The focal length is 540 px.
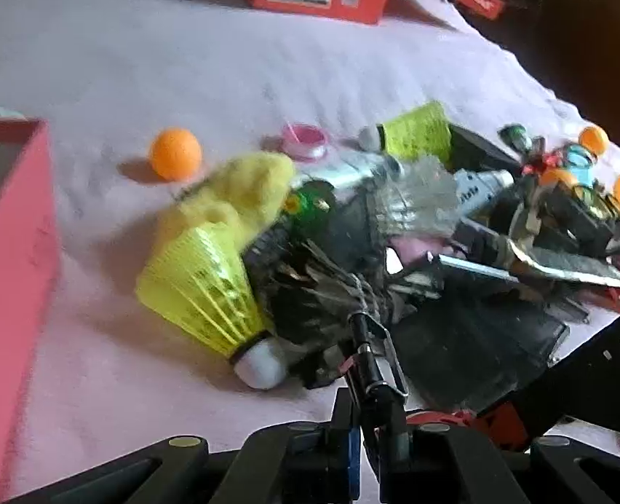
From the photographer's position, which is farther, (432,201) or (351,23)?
(351,23)

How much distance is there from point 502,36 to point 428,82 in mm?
1188

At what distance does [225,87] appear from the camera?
587mm

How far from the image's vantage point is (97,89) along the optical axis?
547 mm

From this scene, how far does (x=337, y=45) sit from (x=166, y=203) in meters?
0.499

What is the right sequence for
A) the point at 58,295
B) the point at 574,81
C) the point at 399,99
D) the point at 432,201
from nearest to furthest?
the point at 58,295, the point at 432,201, the point at 399,99, the point at 574,81

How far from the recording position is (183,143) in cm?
40.8

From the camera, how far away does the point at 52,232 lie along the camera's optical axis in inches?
11.98

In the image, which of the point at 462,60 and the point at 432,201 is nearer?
the point at 432,201

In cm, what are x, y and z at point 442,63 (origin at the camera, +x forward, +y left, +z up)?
(80.6, -20.3, 30.1)

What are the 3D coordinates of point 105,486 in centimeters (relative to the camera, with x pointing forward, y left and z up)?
(7.7, 3.4, -3.7)

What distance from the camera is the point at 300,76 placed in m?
0.650

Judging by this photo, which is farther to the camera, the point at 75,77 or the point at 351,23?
the point at 351,23

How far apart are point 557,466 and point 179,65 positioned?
2.113ft

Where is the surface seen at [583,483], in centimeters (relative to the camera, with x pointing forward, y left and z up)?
(7.1, -4.2, -3.6)

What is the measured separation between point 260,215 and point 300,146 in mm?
166

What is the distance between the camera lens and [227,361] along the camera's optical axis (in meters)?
0.283

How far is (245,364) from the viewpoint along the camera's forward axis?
0.266 metres

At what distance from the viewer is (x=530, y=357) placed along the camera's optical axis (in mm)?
289

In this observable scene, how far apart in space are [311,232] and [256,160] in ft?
0.182

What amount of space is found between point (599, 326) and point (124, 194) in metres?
0.365

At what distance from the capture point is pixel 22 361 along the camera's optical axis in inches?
9.66

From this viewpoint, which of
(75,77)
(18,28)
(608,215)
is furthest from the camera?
(18,28)
